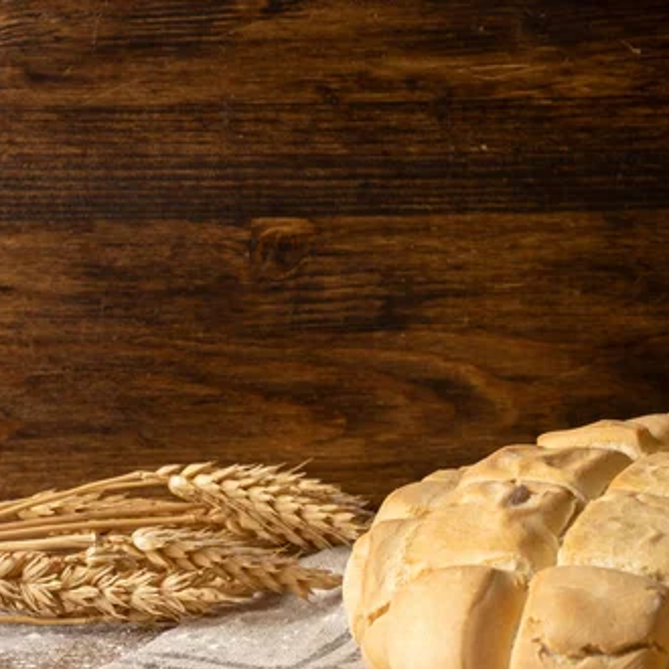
How far away from the viewer does the ear of wheat at 270,503 sit?
=> around 89.6 centimetres
How far away from the viewer does the surface at 643,400 sit?
=> around 98.7 centimetres
How far away from the viewer does the surface at 483,303 sit?
=> around 97.8 centimetres
How far away from the viewer does the surface at 653,331 sit?
=> around 98.3 centimetres
How far away from the viewer does the surface at 256,524 sit?
=> around 89.8 centimetres
